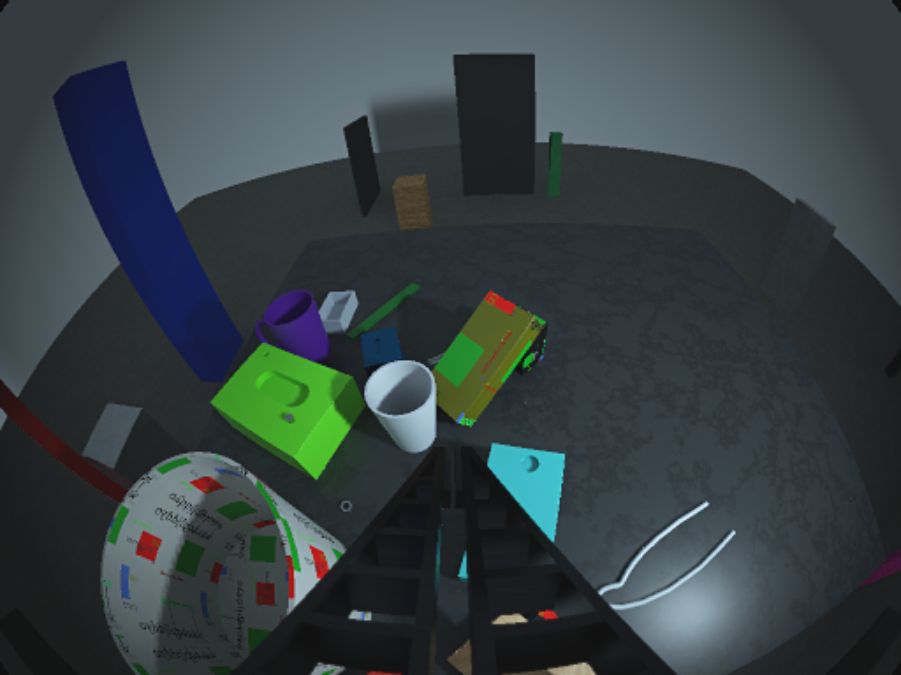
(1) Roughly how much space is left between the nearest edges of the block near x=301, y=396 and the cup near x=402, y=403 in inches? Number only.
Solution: 2.0
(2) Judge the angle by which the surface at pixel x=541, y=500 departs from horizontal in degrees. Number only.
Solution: 0
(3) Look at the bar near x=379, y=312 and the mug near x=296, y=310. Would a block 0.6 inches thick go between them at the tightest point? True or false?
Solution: True
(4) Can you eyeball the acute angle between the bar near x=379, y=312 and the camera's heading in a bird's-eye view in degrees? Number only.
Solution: 42
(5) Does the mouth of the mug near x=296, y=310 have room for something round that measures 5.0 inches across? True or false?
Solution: False
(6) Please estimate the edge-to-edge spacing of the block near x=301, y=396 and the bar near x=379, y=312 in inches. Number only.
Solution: 4.0
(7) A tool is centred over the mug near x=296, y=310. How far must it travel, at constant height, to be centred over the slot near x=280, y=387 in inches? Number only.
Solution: 4.9
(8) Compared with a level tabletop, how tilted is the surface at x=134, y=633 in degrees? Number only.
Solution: 90
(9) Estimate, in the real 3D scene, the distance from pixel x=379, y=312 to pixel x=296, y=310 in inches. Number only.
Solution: 5.8
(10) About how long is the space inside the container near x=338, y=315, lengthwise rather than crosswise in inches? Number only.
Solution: 2.9
